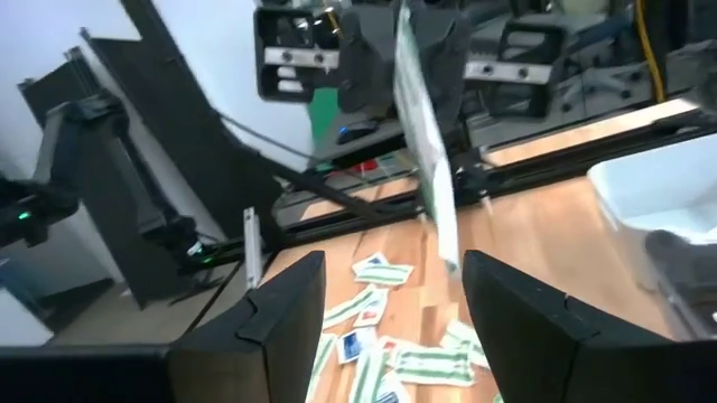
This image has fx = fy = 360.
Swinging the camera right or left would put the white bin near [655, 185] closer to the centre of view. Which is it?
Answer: right
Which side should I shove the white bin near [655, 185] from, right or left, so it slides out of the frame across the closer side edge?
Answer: left
